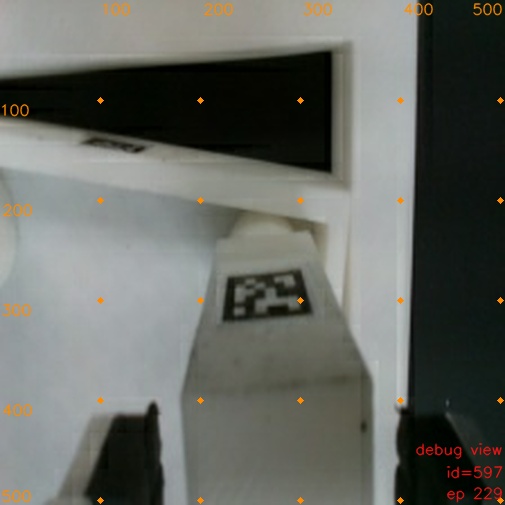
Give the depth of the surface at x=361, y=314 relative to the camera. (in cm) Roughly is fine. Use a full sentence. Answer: The distance between the lens and the surface at x=361, y=314 is 12 cm.
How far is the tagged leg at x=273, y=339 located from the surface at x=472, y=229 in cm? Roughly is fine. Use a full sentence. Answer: The tagged leg at x=273, y=339 and the surface at x=472, y=229 sit about 12 cm from each other.
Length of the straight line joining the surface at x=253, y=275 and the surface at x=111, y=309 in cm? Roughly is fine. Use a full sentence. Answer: A straight line from the surface at x=253, y=275 to the surface at x=111, y=309 would be 8 cm long.
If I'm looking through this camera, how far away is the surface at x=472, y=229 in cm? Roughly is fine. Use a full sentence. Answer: The surface at x=472, y=229 lies at roughly 15 cm from the camera.
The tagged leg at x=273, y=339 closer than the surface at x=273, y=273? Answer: Yes.
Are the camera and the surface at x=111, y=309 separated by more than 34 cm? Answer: No.
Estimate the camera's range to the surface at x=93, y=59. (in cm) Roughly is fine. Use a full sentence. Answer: From where the picture was taken, the surface at x=93, y=59 is about 11 cm away.
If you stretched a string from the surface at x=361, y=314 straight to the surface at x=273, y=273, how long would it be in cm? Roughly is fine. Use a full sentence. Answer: Taking depth into account, the surface at x=361, y=314 and the surface at x=273, y=273 are 4 cm apart.
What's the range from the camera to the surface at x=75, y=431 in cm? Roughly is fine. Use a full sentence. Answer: Seen from the camera, the surface at x=75, y=431 lies at a depth of 16 cm.
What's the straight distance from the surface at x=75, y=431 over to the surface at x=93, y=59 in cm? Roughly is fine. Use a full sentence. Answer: The surface at x=93, y=59 lies at a distance from the surface at x=75, y=431 of about 9 cm.
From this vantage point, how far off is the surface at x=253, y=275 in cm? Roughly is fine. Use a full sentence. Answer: The distance from the camera to the surface at x=253, y=275 is 9 cm.
